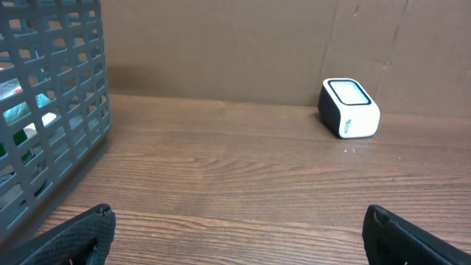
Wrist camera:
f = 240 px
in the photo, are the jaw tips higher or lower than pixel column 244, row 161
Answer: Lower.
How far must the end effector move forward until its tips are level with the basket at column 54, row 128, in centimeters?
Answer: Approx. 17.5 centimeters.
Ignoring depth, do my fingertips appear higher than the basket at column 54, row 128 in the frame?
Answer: No.
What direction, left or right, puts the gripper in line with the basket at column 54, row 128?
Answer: Left.
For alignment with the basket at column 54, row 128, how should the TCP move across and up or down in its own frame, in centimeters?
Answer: Left 20.8 centimeters; down 4.2 centimeters.
